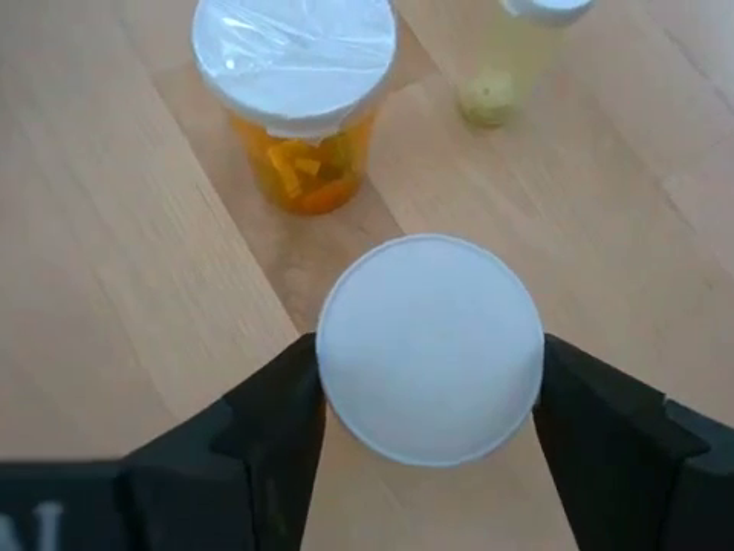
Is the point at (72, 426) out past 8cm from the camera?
yes
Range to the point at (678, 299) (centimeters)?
approximately 18.1cm
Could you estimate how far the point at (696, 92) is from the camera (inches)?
approximately 8.2in
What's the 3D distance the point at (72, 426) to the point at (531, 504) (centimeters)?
approximately 15.0cm
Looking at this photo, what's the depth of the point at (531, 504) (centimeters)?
approximately 15.8cm
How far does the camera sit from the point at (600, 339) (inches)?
approximately 6.9in
